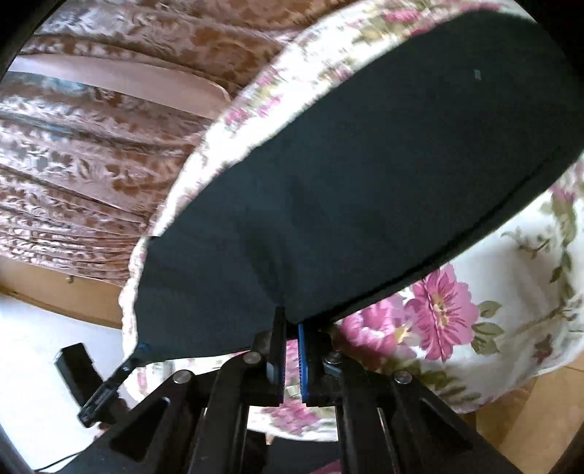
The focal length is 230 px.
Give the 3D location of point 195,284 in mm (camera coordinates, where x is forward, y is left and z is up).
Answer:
(223, 101, -32)

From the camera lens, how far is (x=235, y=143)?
1.016 ft

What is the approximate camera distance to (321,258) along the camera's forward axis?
0.379 ft

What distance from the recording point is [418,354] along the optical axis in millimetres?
75

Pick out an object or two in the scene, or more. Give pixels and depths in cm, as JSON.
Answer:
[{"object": "pants", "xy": [365, 182], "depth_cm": 10.8}]

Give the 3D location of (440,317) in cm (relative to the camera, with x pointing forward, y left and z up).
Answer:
(7.1, -5.9, -2.5)

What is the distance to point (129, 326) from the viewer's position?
28.01 inches

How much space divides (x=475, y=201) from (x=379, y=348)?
0.076 metres

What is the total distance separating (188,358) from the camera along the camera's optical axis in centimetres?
21.1

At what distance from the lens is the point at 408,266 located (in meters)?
0.083

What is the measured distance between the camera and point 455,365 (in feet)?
0.215

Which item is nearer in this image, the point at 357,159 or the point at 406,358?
the point at 406,358

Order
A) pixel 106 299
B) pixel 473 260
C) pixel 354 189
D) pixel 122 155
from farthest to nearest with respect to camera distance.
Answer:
pixel 106 299, pixel 122 155, pixel 354 189, pixel 473 260

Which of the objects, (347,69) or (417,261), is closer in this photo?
(417,261)

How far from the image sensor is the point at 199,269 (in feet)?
0.732

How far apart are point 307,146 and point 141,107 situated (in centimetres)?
59.6

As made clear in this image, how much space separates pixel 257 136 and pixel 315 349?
266 millimetres

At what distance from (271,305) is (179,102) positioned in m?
0.552
